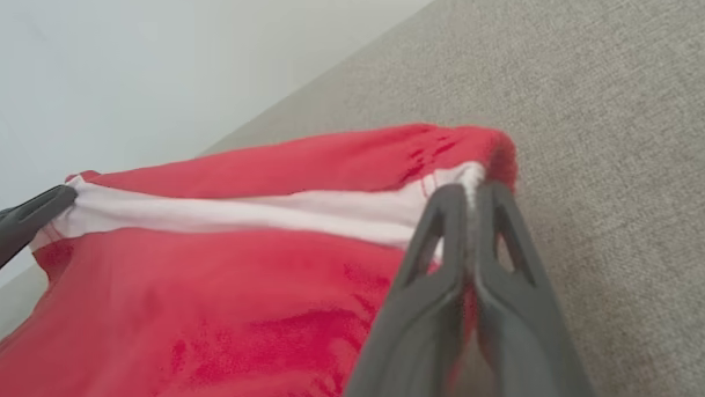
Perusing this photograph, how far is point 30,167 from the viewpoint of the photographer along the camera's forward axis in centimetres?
72.0

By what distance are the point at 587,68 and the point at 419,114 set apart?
7.7cm

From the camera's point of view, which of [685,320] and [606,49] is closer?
[685,320]

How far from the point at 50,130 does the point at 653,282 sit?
0.686 meters

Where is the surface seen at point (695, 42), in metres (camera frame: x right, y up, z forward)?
(0.105, 0.049, 0.158)

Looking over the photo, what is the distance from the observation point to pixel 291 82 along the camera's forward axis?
1.997ft

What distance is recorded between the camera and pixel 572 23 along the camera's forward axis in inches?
8.24

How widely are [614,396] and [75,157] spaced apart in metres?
0.690

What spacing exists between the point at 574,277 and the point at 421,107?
12.6 centimetres

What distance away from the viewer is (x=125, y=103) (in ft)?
2.141

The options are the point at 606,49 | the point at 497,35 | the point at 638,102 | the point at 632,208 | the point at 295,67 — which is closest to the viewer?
the point at 632,208

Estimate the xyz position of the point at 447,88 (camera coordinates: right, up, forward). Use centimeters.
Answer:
(4.0, 4.7, 24.0)

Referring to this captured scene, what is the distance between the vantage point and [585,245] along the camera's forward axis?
0.457ft

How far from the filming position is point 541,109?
0.186 m

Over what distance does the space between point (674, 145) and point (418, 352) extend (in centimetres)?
10.7

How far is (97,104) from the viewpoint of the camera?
65.9cm

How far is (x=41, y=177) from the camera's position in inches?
28.47

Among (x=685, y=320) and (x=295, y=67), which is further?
(x=295, y=67)

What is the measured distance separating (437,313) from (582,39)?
0.157m

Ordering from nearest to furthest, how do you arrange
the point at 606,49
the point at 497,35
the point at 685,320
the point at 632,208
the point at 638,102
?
the point at 685,320
the point at 632,208
the point at 638,102
the point at 606,49
the point at 497,35

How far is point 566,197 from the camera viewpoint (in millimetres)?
154

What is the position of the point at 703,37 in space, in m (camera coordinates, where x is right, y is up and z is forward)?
(0.107, 0.050, 0.156)

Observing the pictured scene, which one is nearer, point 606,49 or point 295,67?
point 606,49
